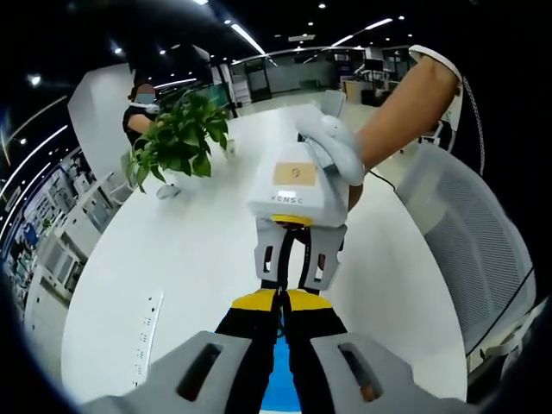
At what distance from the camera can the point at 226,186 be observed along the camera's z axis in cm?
58.7

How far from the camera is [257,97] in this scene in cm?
564.0

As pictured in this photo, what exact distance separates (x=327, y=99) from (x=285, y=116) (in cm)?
32.9

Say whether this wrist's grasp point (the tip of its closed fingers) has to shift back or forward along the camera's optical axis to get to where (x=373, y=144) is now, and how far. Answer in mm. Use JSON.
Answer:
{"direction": "forward", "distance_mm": 74}

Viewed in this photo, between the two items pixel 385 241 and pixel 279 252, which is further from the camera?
pixel 385 241

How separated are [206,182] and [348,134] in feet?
2.08

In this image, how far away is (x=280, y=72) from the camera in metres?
4.96

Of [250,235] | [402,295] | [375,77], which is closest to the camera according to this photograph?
[402,295]

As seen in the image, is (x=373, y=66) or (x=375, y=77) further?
(x=375, y=77)

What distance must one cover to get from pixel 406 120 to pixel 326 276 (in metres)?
0.20

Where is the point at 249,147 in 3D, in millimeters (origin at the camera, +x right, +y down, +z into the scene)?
(-142, -282, 822)

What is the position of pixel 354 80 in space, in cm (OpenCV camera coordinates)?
(221.6, -374.4, 407.8)

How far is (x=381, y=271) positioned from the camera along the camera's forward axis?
0.27 m

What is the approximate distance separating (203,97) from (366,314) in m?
0.70

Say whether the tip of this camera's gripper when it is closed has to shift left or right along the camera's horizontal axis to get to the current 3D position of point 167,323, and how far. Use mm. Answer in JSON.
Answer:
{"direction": "left", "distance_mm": 226}

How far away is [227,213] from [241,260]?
0.17 m

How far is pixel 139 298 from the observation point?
29.9 cm

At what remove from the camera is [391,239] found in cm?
31.4

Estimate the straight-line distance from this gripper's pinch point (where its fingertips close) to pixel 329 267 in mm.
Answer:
57

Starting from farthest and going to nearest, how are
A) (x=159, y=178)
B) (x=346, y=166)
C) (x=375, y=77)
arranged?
(x=375, y=77) → (x=159, y=178) → (x=346, y=166)

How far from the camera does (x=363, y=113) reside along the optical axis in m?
3.50

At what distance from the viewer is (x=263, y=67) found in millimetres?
4868

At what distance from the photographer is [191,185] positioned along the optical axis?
652 millimetres

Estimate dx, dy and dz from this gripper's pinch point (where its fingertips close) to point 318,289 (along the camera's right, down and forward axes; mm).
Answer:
(32, 17, 38)

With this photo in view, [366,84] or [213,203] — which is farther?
[366,84]

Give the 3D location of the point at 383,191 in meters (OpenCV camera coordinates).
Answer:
(0.271, -0.041, 0.421)

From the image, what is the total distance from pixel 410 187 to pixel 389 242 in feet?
0.58
